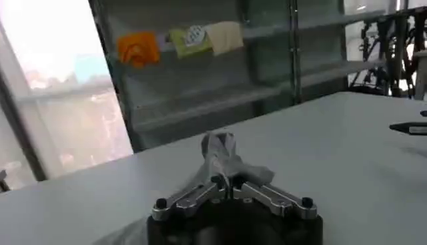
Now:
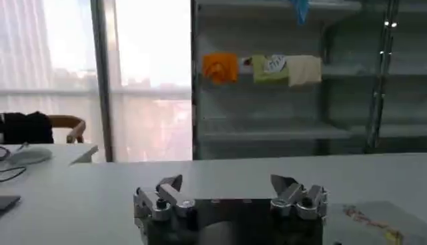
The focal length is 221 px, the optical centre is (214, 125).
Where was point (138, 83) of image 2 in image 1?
[50, 83]
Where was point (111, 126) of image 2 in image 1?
[31, 140]
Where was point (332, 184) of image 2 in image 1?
[263, 144]
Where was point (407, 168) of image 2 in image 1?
[322, 111]
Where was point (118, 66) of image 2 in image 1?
[15, 67]
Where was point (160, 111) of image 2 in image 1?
[87, 109]
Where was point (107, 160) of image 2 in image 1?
[38, 179]
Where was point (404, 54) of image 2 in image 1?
[309, 8]
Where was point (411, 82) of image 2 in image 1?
[319, 33]
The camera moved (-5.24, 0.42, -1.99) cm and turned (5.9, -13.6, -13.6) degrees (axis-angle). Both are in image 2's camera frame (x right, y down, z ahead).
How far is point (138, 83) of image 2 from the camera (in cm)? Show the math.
Match in image 1: (50, 83)
Lens distortion: small
Corrected for the turn = (50, 83) rotated by (-5.9, 13.6, 13.6) degrees = (132, 83)
Parallax in x = 132 − 138 = -6 px, too small to triangulate
Depth ≈ 169.4 cm
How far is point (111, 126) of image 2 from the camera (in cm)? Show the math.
Match in image 1: (31, 140)
Lens distortion: small
Corrected for the turn = (31, 140) rotated by (-5.9, 13.6, 13.6) degrees = (104, 127)
Parallax in x = 104 − 111 = -7 px, too small to triangulate
Depth ≈ 175.4 cm
